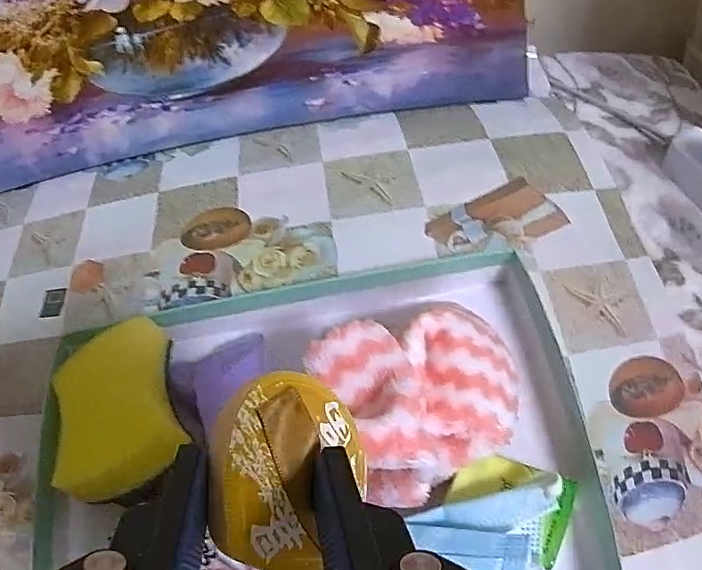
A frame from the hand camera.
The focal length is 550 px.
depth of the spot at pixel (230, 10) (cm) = 38.1
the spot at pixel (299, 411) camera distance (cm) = 12.1
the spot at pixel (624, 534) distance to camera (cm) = 24.6
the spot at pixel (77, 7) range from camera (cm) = 35.8
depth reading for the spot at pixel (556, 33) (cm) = 48.9
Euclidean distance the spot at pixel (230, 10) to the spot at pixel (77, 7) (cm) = 12.5
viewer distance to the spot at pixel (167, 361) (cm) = 29.3
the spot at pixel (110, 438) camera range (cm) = 24.4
